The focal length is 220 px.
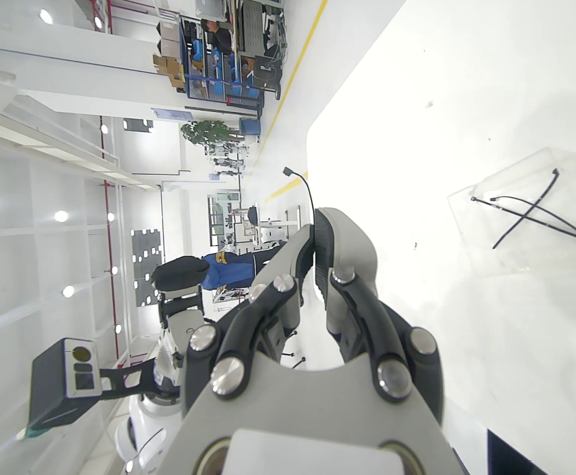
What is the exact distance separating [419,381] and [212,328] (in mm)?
66

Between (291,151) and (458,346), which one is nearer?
(458,346)

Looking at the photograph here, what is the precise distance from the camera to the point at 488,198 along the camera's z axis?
212mm

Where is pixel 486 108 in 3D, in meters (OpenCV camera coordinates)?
(0.214, -0.140, 0.202)

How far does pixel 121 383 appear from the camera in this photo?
0.945 ft

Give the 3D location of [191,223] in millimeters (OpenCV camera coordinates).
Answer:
(-2904, -456, 7046)

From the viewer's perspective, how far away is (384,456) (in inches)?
1.85

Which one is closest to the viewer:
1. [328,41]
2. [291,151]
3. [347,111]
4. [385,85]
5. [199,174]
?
[385,85]

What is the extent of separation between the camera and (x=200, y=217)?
7080 millimetres

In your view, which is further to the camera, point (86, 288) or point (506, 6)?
point (86, 288)

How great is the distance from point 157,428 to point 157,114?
243.12 inches

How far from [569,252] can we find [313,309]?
2810mm

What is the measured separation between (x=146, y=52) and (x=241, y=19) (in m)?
2.556

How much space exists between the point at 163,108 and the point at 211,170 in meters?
2.295

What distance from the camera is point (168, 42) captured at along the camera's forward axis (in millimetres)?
4027

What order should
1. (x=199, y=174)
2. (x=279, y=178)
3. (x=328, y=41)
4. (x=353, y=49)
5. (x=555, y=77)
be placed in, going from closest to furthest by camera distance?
(x=555, y=77)
(x=353, y=49)
(x=328, y=41)
(x=279, y=178)
(x=199, y=174)

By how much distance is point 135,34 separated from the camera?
5.377 meters

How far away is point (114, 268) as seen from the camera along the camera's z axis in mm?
6780

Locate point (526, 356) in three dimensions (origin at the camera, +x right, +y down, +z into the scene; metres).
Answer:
(0.238, 0.119, 0.200)

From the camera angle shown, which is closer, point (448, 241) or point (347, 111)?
point (448, 241)

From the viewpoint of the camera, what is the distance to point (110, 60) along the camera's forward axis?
14.283 ft

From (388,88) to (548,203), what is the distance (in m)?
0.285

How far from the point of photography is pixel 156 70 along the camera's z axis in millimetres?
4447
